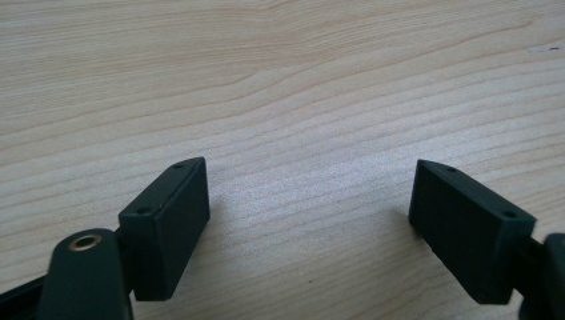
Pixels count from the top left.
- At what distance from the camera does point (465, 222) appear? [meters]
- Point (465, 222) sits about 0.071 m away.
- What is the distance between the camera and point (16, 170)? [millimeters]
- The depth is 118 mm.
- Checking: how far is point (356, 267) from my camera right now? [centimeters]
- Maybe 10.1 cm.
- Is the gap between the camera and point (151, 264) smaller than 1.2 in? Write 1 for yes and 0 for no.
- 0
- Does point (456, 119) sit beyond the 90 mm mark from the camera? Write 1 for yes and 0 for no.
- 1
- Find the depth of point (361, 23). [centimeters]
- Close to 15.9 cm.
